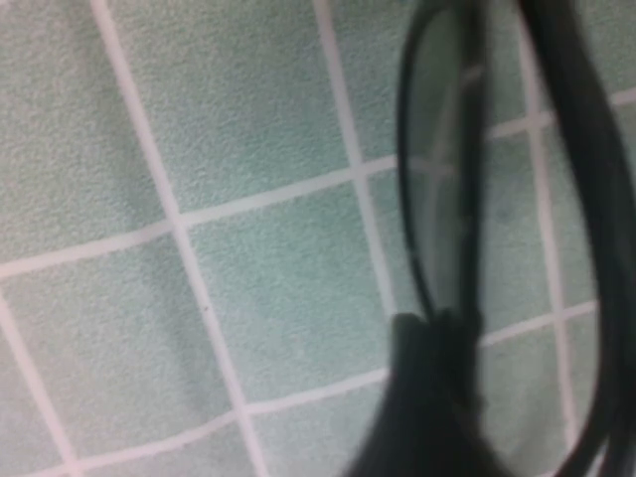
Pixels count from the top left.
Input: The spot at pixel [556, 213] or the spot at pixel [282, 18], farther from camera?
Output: spot at pixel [556, 213]
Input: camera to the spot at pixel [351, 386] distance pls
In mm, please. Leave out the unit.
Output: 149
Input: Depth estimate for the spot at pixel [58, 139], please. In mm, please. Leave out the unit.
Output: 122
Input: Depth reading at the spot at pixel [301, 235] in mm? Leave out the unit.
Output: 136
